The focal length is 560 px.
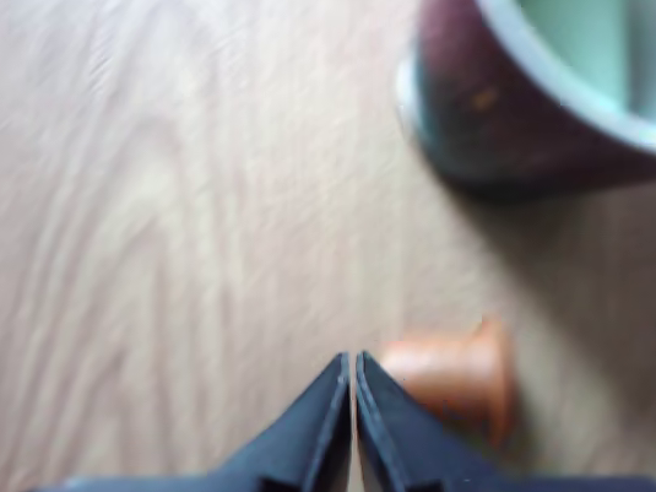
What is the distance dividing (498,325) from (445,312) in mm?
16

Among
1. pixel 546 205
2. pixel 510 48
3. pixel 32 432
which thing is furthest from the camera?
pixel 546 205

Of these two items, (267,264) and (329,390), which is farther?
(267,264)

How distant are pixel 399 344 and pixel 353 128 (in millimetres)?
64

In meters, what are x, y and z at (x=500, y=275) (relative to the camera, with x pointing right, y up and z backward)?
(0.051, -0.009, -0.166)

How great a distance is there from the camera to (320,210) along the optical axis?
0.162 metres

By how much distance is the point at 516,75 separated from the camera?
0.306 feet

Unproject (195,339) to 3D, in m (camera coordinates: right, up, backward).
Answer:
(-0.037, -0.026, -0.154)

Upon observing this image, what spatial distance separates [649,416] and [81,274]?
0.553 ft

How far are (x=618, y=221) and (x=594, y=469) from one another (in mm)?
74

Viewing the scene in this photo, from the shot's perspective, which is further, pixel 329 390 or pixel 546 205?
pixel 546 205

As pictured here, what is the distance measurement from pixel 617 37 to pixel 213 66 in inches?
4.22

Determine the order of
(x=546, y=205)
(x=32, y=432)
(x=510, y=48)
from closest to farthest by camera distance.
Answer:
(x=510, y=48), (x=32, y=432), (x=546, y=205)

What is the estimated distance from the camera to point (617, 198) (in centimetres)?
17.3

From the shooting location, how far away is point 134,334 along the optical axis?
0.499ft

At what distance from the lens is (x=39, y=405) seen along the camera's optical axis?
147mm

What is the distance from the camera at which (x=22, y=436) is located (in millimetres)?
146

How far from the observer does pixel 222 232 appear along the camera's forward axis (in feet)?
0.518

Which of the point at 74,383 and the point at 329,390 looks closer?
the point at 329,390

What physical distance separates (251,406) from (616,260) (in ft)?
0.383

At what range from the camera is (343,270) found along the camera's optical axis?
0.527ft

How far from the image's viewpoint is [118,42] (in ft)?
0.525

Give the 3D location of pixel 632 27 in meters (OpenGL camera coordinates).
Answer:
(0.085, 0.061, -0.157)
